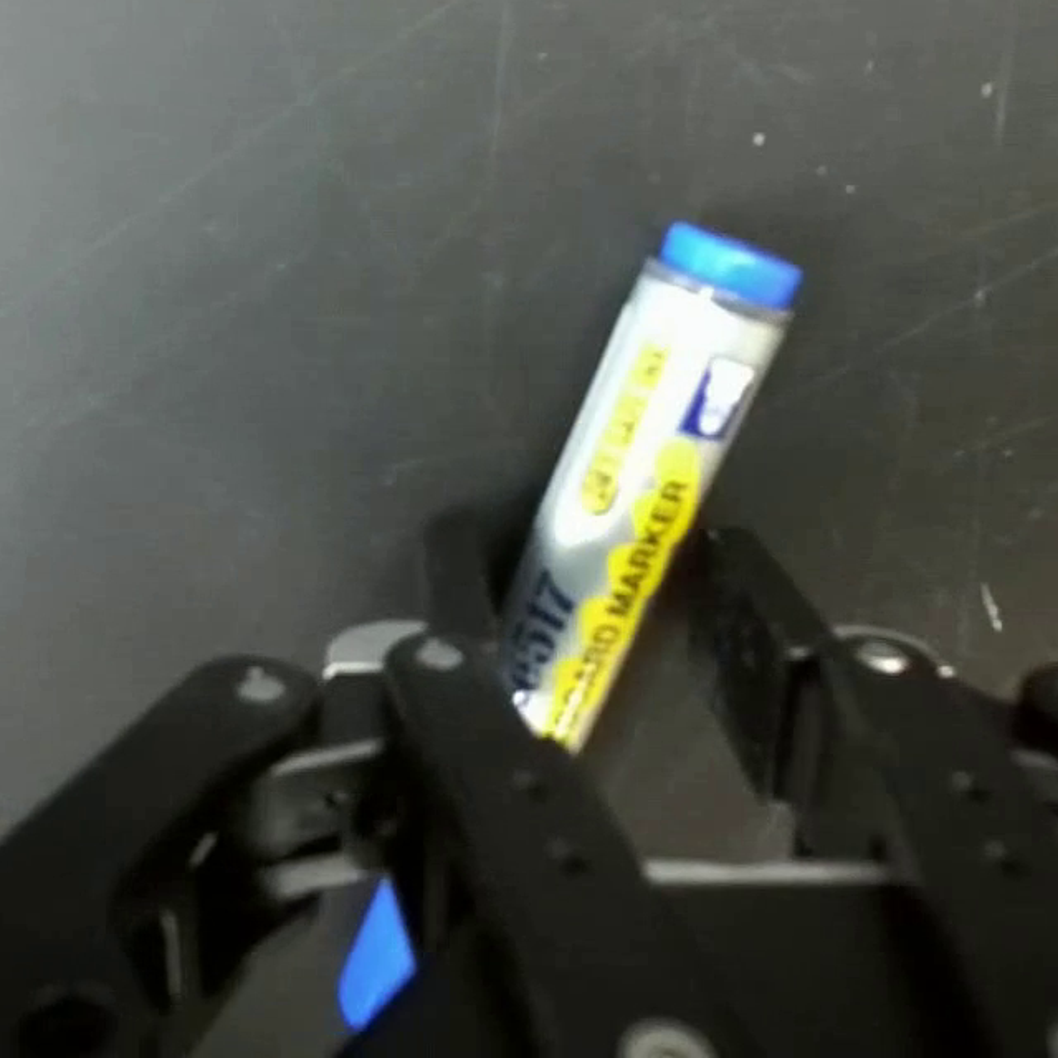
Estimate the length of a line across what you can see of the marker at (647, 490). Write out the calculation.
Actual span ≈ 1.9 cm
Edge pixels: (565, 450), (695, 514)
Span in the image = √((695 − 565)² + (514 − 450)²) = 145 px
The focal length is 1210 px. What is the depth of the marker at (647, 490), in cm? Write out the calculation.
Depth = focal length × actual span / span in the image = 1210 × 1.9 / 145 = 15.9 cm
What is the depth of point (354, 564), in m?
0.18
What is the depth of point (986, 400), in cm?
17.5
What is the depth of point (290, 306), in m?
0.16
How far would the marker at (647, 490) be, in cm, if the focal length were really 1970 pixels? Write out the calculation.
Depth = focal length × actual span / span in the image = 1970 × 1.9 / 145 = 25.8 cm
